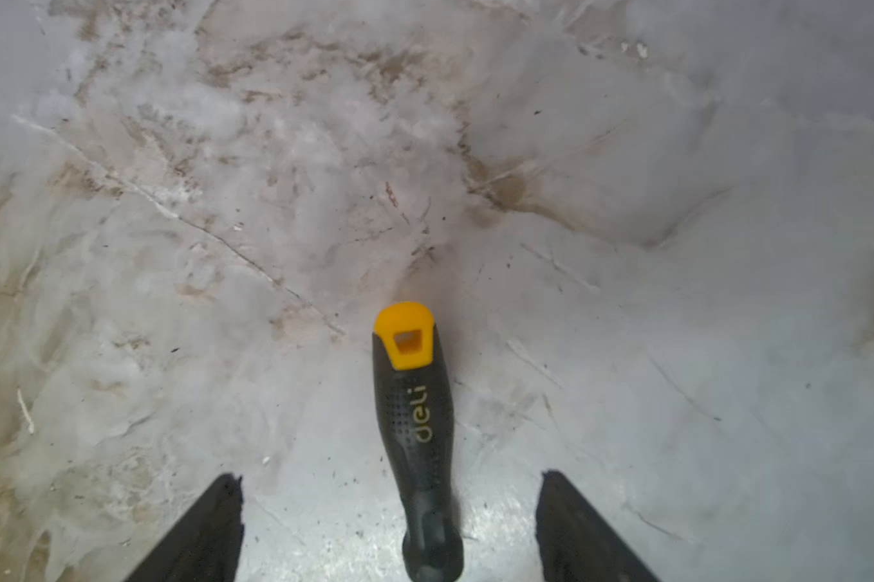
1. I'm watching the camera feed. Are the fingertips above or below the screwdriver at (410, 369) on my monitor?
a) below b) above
a
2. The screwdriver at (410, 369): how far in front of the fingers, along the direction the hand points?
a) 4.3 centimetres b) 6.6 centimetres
a
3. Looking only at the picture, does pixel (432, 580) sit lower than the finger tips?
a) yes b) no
a
